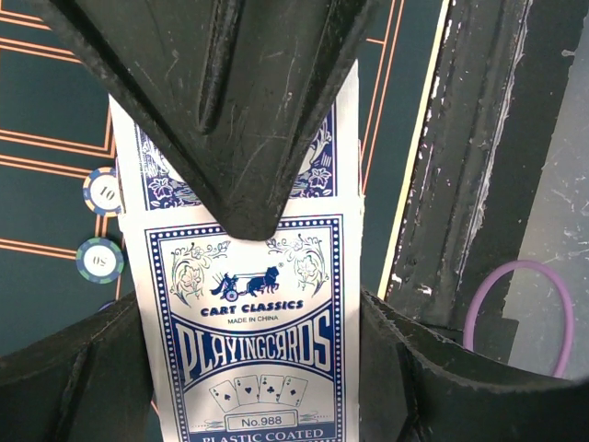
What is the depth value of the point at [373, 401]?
3.9 inches
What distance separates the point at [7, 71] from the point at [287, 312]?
13.1 inches
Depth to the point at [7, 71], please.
12.0 inches
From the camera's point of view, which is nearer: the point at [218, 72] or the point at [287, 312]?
the point at [218, 72]
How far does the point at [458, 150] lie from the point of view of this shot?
13.7 inches
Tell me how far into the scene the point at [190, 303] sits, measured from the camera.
4.3 inches
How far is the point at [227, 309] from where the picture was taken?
4.4 inches
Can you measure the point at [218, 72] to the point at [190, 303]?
2.5 inches
